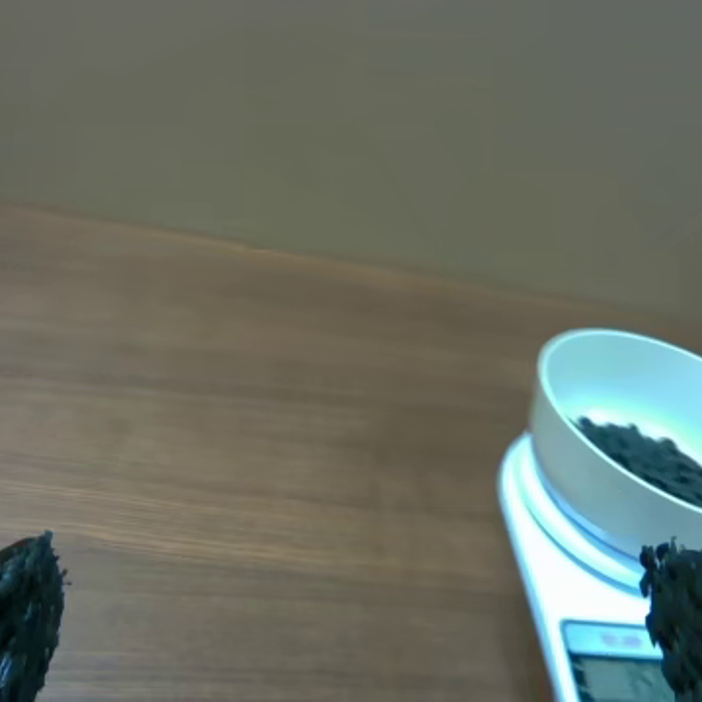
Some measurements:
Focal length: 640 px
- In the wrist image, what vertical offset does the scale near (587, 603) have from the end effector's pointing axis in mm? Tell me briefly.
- Go 196mm down.
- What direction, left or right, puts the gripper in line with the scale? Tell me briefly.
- That's right.
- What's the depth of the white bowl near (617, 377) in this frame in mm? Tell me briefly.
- Close to 433mm.
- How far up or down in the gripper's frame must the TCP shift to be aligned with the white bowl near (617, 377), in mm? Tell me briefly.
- The gripper should go 133mm down.
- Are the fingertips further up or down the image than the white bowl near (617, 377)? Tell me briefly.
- In the image, the fingertips appear further down.
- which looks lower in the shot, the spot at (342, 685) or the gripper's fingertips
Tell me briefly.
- The spot at (342, 685) is lower in the shot.
